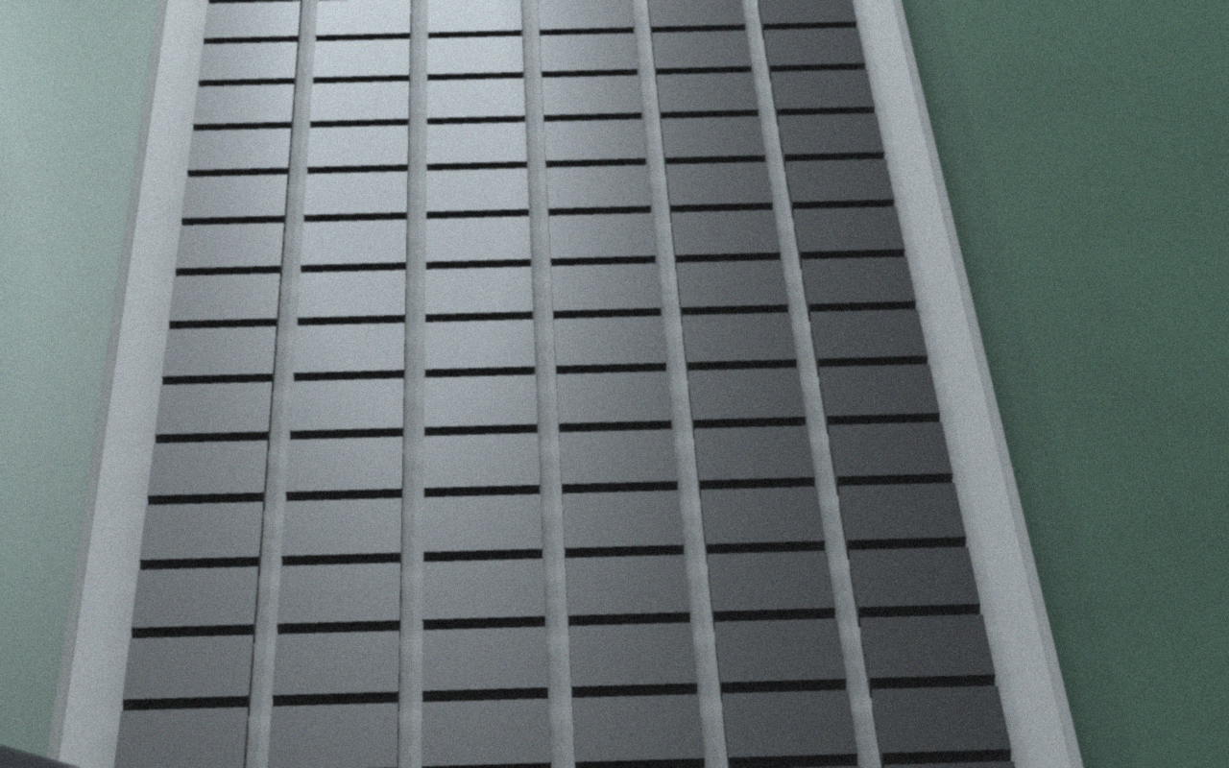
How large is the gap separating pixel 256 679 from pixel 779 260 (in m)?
0.142

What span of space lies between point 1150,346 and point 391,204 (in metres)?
0.120

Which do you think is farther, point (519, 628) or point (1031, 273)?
point (1031, 273)

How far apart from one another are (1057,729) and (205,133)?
0.227 m

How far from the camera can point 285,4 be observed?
2.718 ft

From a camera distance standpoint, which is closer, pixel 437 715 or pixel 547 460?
pixel 437 715

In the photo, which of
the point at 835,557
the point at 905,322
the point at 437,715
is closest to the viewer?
the point at 437,715

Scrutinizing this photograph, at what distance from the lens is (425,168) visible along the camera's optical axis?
770 millimetres

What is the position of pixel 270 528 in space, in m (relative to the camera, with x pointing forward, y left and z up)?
(0.658, 0.047, -0.020)

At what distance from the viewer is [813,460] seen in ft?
2.211

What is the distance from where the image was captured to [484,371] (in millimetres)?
696

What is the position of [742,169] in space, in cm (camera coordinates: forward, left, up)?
(76.0, -2.0, 3.4)

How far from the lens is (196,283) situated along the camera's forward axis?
724 millimetres

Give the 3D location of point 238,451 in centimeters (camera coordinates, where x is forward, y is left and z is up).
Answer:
(67.2, 5.3, -0.9)

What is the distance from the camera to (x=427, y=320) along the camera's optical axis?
71.3 centimetres

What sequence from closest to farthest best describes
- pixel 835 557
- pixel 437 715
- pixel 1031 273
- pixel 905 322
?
pixel 437 715 < pixel 835 557 < pixel 905 322 < pixel 1031 273

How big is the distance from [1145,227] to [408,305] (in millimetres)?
131

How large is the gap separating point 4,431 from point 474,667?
0.129 metres

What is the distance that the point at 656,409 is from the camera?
68.3cm

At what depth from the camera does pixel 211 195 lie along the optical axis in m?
0.754

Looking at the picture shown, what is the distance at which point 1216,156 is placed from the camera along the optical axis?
80.5cm

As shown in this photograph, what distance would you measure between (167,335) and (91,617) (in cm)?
8.2
